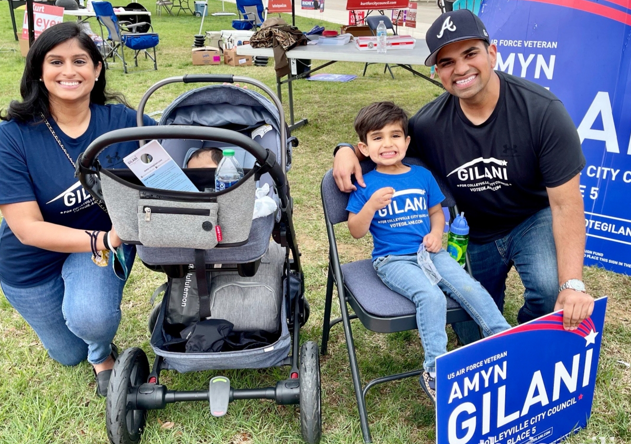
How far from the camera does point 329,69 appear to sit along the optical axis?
1001 cm

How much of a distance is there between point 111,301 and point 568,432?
1.92 metres

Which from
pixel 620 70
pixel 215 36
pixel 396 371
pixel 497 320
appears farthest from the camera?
pixel 215 36

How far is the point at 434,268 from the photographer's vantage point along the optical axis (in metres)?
2.06

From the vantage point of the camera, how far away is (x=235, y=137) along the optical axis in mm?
1517

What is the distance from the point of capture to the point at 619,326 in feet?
9.19

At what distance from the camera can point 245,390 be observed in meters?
1.97

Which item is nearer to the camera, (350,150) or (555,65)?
(350,150)

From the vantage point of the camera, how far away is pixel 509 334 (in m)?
1.74

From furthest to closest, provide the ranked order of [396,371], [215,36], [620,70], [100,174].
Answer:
[215,36] > [620,70] > [396,371] > [100,174]

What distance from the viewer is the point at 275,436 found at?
2126mm

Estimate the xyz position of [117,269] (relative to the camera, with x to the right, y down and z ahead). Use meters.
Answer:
(-0.78, 0.19, 2.06)

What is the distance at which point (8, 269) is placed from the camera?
2231 millimetres

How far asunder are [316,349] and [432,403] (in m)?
0.63

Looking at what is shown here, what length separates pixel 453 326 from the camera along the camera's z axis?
2681mm

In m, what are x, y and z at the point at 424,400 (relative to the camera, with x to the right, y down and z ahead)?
(0.48, 0.80, 2.33)

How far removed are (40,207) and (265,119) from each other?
1.03 m

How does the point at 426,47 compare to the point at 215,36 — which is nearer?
the point at 426,47

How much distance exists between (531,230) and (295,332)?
110 centimetres

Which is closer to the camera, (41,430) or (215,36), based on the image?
(41,430)

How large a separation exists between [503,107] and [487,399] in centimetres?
115

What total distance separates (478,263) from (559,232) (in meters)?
0.49

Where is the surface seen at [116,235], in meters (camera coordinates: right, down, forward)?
(-0.70, 0.05, 1.83)
